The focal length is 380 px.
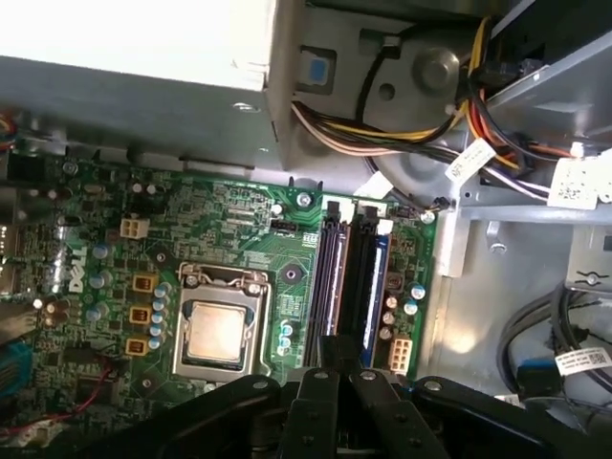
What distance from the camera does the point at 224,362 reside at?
219mm

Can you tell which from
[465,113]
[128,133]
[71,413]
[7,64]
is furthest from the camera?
[71,413]

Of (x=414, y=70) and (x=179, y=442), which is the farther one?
(x=414, y=70)

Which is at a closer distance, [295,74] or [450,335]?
[295,74]

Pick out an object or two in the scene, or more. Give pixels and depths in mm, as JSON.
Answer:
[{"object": "green board", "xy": [220, 224], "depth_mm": 216}]

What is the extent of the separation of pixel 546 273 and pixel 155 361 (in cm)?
24.9

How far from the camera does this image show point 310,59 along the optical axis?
0.220 meters

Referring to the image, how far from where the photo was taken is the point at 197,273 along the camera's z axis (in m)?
0.214

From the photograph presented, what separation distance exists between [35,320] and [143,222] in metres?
0.087

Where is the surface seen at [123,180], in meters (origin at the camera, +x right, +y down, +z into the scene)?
(-0.103, -0.030, 0.213)

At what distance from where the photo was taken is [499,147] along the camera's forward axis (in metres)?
0.201

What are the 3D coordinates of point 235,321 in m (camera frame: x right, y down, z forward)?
(-0.040, 0.050, 0.215)

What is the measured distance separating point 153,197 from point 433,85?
177 mm

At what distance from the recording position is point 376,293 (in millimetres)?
198

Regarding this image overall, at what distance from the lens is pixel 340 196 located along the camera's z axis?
21.8 centimetres

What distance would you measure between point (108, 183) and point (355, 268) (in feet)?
0.481

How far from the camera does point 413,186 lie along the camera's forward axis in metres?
0.229

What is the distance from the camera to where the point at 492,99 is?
0.173 metres
